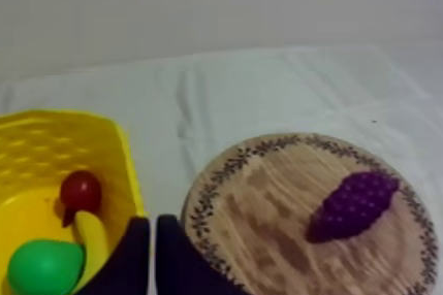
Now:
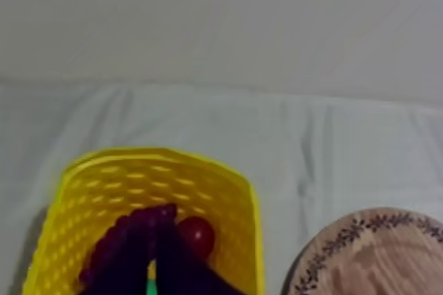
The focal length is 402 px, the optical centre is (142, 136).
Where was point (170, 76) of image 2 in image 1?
[45, 65]
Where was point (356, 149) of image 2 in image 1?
[232, 91]
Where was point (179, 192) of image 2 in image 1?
[59, 152]
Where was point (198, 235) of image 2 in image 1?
[84, 187]
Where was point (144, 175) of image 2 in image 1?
[23, 142]
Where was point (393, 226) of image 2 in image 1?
[281, 148]
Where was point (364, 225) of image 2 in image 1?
[250, 152]
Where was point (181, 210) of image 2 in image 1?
[66, 171]
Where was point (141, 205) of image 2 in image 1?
[30, 174]
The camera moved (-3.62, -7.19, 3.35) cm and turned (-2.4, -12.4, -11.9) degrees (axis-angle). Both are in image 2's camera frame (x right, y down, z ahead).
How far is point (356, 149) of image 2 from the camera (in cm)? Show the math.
Match in image 1: (232, 91)
Lens distortion: too large to triangulate
Estimated depth ~ 54.4 cm
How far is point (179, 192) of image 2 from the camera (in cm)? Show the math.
Match in image 1: (59, 152)
Lens distortion: small
With the camera's turn undone = (59, 152) rotated by (2.4, 12.4, 11.9) degrees = (147, 127)
Parallax in y = 127 - 192 = -65 px
Pixels from centre = 127 - 136 = -9 px
Depth = (focal length * move down - pixels from centre * move ahead) / parallax = (402 * (-7.19) - (-9) * 3.35) / (-65) = (-2890.38 - (-30.15)) / (-65) = -2860.23 / (-65) = 44.0 cm
